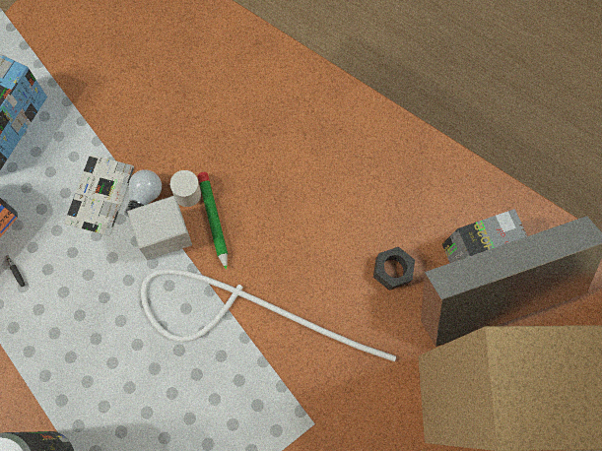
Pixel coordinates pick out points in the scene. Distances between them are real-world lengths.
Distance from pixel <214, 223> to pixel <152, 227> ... 3.0 inches
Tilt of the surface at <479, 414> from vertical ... 0 deg
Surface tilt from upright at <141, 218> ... 90 deg
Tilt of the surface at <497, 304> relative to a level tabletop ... 65 deg
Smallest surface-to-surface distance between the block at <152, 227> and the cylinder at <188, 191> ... 0.2 inches
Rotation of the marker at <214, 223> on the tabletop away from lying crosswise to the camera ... 75 deg
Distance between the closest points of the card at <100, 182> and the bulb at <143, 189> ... 0.5 inches
